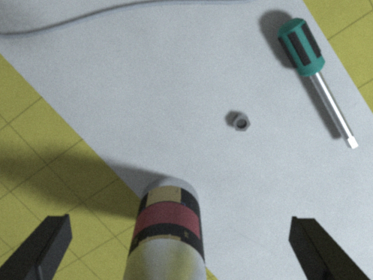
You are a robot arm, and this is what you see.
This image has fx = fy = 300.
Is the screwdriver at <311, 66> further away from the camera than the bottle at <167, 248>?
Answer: yes
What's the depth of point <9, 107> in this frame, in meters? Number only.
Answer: 0.246
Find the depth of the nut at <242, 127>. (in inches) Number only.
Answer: 9.9
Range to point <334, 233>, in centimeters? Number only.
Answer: 29.6
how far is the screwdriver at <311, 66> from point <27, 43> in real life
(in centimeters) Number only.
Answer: 21.2
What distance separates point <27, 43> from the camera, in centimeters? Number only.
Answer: 22.6
